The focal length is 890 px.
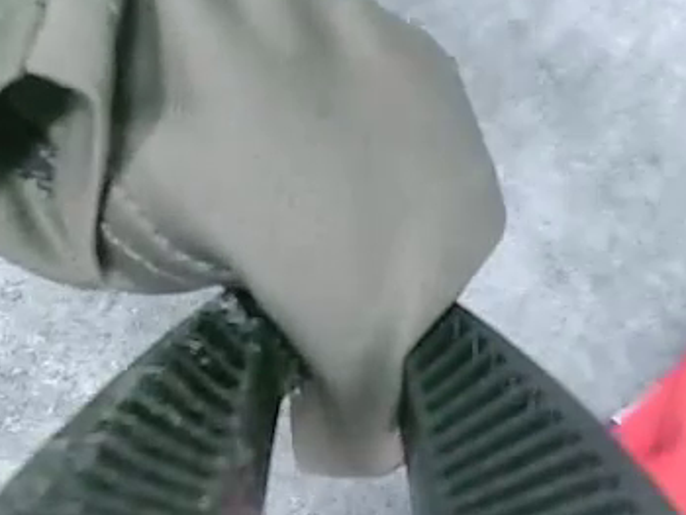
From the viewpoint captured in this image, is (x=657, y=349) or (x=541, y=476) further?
(x=657, y=349)

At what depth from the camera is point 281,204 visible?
0.438ft

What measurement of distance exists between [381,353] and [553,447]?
0.112ft

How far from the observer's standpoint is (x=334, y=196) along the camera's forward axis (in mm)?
135

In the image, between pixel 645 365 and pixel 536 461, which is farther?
pixel 645 365

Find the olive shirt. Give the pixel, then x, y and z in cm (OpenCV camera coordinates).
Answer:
(236,104), at (-1.6, -2.3, 13.5)

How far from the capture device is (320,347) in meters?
0.134

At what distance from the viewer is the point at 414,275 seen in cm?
13.5

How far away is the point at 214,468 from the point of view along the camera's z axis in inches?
4.18

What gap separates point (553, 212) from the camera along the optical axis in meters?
0.294

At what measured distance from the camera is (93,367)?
28.2 cm

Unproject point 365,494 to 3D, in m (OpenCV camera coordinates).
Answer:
(0.008, 0.080, 0.310)

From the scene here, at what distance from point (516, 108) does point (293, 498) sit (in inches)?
5.84

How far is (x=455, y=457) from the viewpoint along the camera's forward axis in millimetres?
108

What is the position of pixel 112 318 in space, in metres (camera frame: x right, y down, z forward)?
(-0.070, 0.018, 0.278)

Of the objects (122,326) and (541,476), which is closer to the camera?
(541,476)
